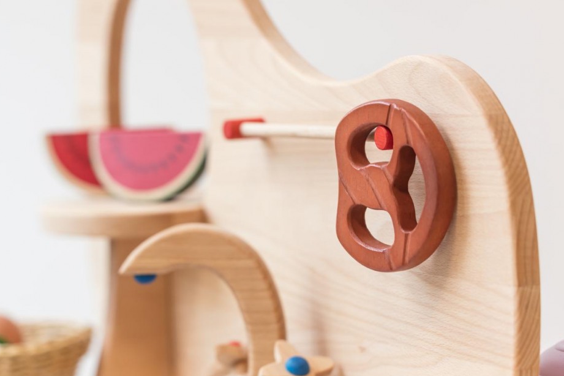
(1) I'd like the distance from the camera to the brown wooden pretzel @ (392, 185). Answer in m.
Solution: It's 0.946 meters away.
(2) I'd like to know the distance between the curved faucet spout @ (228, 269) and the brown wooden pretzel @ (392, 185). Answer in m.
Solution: I'd say 0.157 meters.
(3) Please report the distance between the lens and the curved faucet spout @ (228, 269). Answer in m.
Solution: Around 1.068 meters.
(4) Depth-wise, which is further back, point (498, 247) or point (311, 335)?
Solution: It's point (311, 335).
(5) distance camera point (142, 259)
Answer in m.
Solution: About 1.049 meters from the camera.
